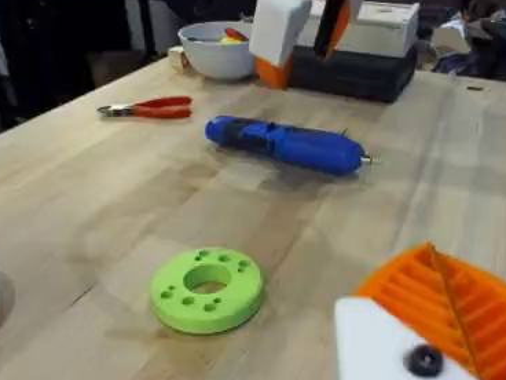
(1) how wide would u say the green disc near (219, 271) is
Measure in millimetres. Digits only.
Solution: 85
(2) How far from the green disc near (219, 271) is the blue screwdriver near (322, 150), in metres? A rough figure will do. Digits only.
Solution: 0.22
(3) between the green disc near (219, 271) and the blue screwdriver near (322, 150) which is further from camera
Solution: blue screwdriver
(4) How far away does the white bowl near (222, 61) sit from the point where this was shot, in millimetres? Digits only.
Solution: 804
